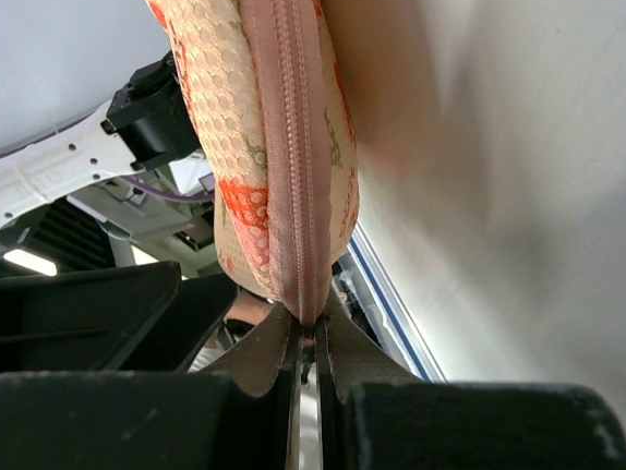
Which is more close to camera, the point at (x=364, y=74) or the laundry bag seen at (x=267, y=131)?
the laundry bag seen at (x=267, y=131)
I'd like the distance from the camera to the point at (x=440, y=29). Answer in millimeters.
70 millimeters
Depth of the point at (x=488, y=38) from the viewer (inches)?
2.3 inches
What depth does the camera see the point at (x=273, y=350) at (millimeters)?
87 millimeters
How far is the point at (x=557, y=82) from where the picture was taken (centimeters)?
4.9 centimeters
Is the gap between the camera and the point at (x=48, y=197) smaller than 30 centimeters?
no
